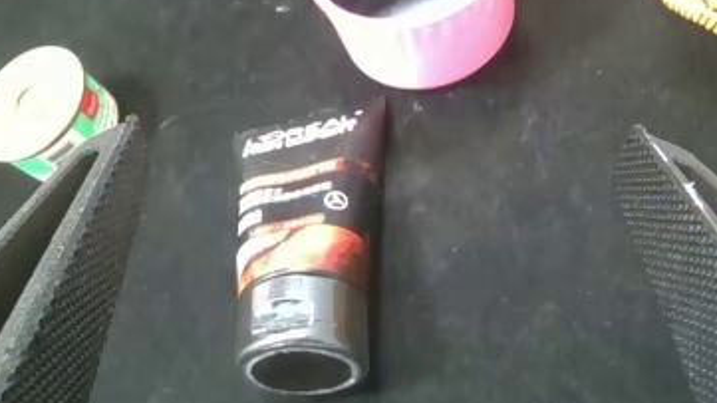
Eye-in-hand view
Question: Would you say point (279, 292) or point (143, 310) is farther from the camera?
Answer: point (143, 310)

Question: In this picture, how far from the camera is the black tube near (298, 239)? (in mm)
Answer: about 242 mm

Question: Let me know the depth of point (310, 402). (in mm)
Answer: about 258 mm

Question: Give the 3D distance separating the black tube near (298, 239) and point (310, 402). (in mm)
Answer: about 67 mm

Question: How much distance separates the camera from point (592, 398)? (in mm)
Answer: about 230 mm

Question: From where this photo was taken, how far away is point (263, 332)? (in mm)
Answer: about 222 mm

